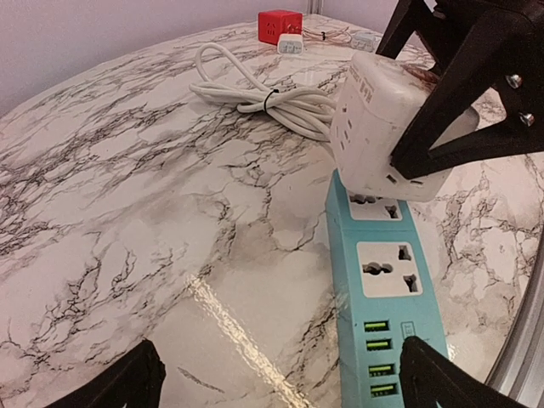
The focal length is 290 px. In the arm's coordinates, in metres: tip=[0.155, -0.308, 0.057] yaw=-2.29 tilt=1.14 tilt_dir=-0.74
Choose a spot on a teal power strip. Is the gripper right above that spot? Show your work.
Teal power strip: pixel (384, 285)
Going straight down, the gripper lands at: (276, 378)
Gap right in the image ≈ 0.055 m
Gap up in the image ≈ 0.039 m
Image right, in the arm's axes = (cos(yaw), sin(yaw)) = (cos(-2.29), sin(-2.29)) = (-0.659, -0.752)
Image up, in the arm's axes = (-sin(yaw), cos(yaw)) = (0.752, -0.659)
Move = gap right * image right + gap up * image up = 0.055 * (-0.659, -0.752) + 0.039 * (0.752, -0.659) = (-0.007, -0.067) m
New position = tip + move = (0.155, -0.308) + (-0.007, -0.067) = (0.148, -0.375) m
Length of the move = sqrt((-0.007)^2 + (-0.067)^2) = 0.067 m
Lined up (within 0.02 m)? 0.067 >= 0.02, so no
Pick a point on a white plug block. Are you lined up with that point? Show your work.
White plug block: pixel (378, 127)
Going straight down, the gripper lands at: (276, 378)
Gap right in the image ≈ 0.040 m
Gap up in the image ≈ 0.075 m
Image right, in the arm's axes = (cos(yaw), sin(yaw)) = (cos(-2.29), sin(-2.29)) = (-0.659, -0.752)
Image up, in the arm's axes = (-sin(yaw), cos(yaw)) = (0.752, -0.659)
Move = gap right * image right + gap up * image up = 0.040 * (-0.659, -0.752) + 0.075 * (0.752, -0.659) = (0.030, -0.080) m
New position = tip + move = (0.155, -0.308) + (0.030, -0.080) = (0.185, -0.388) m
Length of the move = sqrt(0.030^2 + (-0.080)^2) = 0.085 m
Lined up (within 0.02 m)? 0.085 >= 0.02, so no
